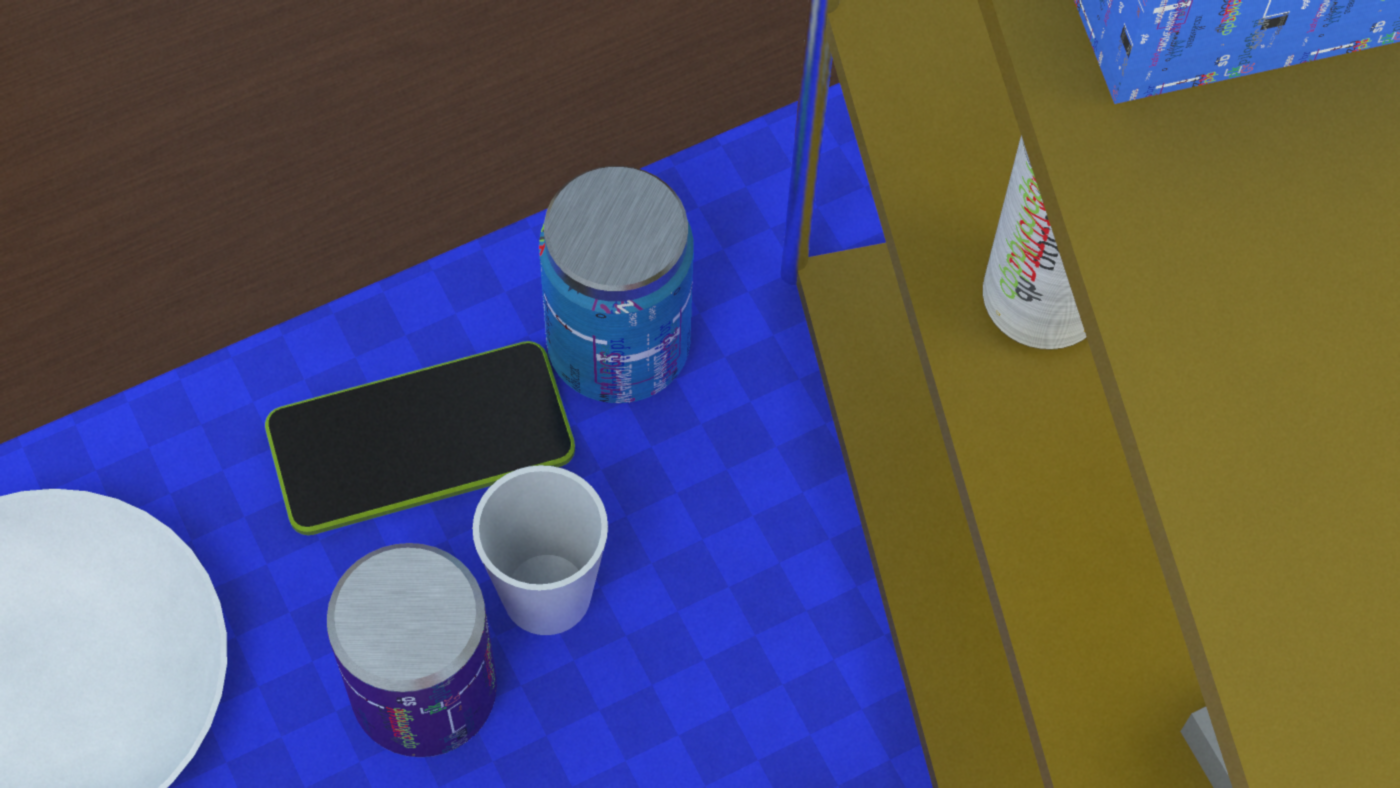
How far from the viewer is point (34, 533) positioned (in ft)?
4.182

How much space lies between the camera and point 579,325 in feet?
4.136

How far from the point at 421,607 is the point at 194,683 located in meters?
0.149

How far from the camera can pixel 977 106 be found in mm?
1116

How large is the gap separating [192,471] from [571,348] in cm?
21.3

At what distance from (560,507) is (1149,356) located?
51.4cm

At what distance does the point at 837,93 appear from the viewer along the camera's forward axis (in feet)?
4.678

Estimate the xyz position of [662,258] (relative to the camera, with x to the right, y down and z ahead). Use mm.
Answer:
(-18, -67, 1230)

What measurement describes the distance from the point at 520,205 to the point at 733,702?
3.338ft

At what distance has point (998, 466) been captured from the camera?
104.1 cm

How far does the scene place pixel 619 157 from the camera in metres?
2.240

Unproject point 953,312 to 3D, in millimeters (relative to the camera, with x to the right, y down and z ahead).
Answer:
(109, -35, 1071)

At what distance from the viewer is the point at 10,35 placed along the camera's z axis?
2283 millimetres

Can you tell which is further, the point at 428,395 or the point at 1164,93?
the point at 428,395

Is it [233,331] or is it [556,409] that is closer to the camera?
[556,409]

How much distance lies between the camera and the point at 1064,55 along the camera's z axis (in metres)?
0.837

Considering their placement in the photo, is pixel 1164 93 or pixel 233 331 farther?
pixel 233 331
